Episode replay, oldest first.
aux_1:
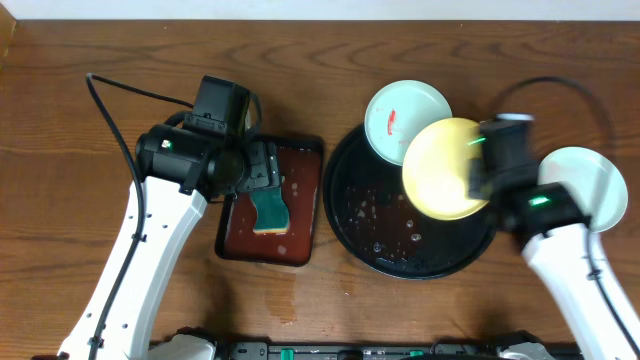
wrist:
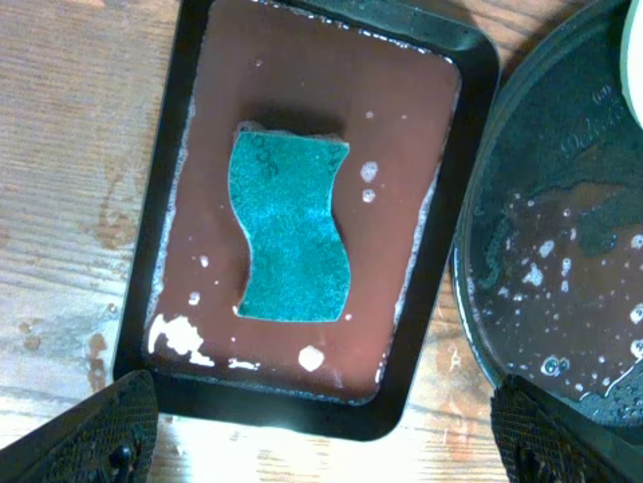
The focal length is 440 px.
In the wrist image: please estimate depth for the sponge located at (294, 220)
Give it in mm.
267 mm.

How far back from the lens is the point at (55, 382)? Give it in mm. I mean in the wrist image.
296 mm.

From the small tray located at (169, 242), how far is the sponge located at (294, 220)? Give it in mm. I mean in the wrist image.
86 mm.

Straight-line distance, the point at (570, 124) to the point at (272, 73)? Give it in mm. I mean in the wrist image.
215 mm.

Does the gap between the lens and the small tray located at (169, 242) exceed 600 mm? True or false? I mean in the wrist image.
False.

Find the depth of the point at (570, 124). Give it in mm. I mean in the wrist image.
310 mm.

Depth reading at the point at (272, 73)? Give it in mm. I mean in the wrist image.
278 mm.

